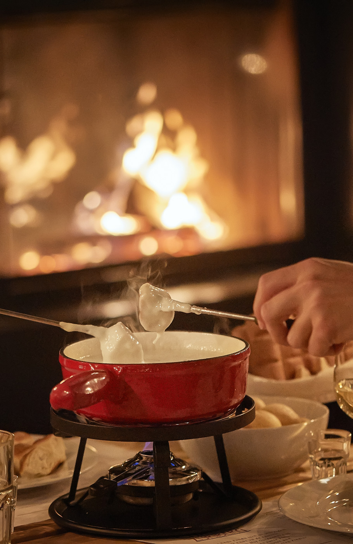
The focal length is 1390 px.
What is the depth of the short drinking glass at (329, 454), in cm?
167.3
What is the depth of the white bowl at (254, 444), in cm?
166.7
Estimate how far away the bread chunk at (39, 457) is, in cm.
167.6
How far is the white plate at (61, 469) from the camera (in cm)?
169.9
